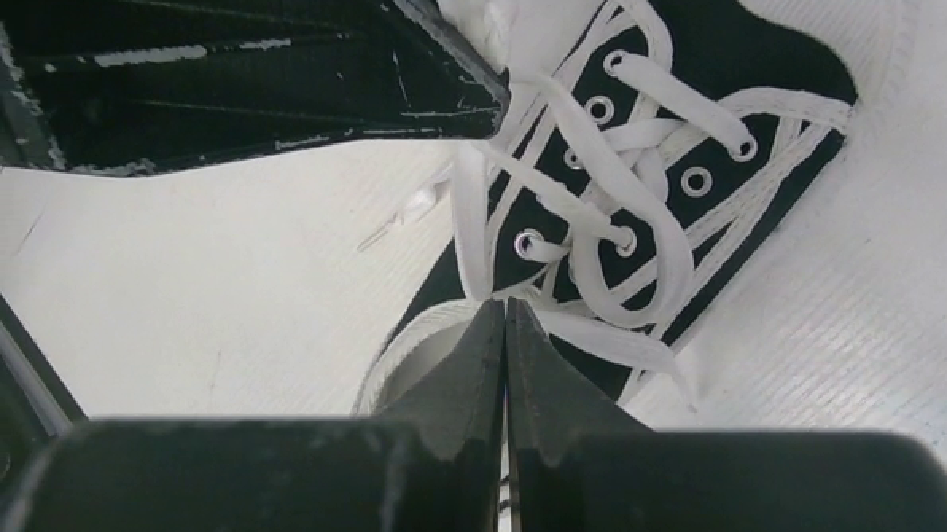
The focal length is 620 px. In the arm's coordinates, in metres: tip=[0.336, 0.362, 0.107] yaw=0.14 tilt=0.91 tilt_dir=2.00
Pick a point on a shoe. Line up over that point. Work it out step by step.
Shoe: at (627, 187)
Where the gripper would land: (592, 283)
Gap right in the image ≈ 0.025 m
Gap up in the image ≈ 0.032 m
Image right, in the arm's axes = (cos(yaw), sin(yaw)) = (cos(0.14), sin(0.14)) = (0.990, 0.140)
Image up, in the arm's axes = (-sin(yaw), cos(yaw)) = (-0.140, 0.990)
Move = gap right · image right + gap up · image up = 0.025 · (0.990, 0.140) + 0.032 · (-0.140, 0.990) = (0.020, 0.035) m
Goal = tip + move = (0.336, 0.362) + (0.020, 0.035) = (0.356, 0.397) m
Length of the move = √(0.020² + 0.035²) = 0.040 m
Lined up already (within 0.02 m)? 0.040 ≥ 0.02, so no
